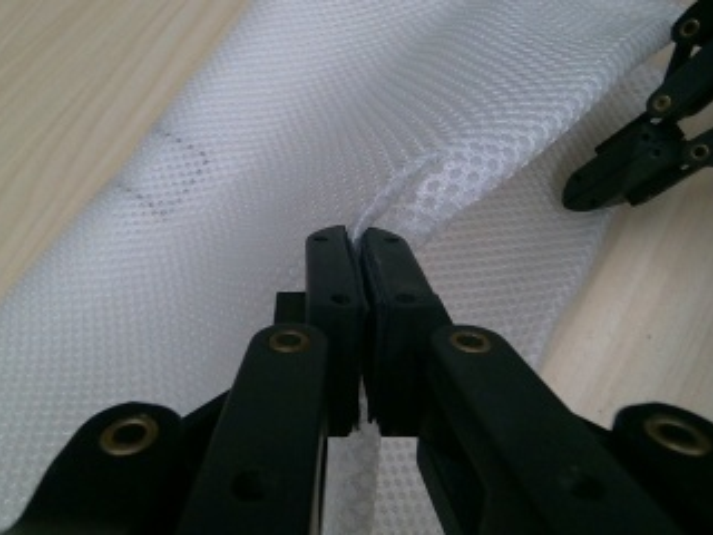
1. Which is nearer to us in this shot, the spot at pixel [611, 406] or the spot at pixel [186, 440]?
The spot at pixel [186, 440]
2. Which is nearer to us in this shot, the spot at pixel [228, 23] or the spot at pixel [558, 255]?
The spot at pixel [558, 255]
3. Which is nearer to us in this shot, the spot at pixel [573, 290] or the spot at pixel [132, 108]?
The spot at pixel [573, 290]
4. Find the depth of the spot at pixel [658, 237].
About 20.6 centimeters
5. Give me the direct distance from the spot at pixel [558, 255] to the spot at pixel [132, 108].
About 20.7 centimeters
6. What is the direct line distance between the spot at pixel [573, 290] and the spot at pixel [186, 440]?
About 17.3 centimeters
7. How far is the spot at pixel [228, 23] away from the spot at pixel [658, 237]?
About 22.5 centimeters
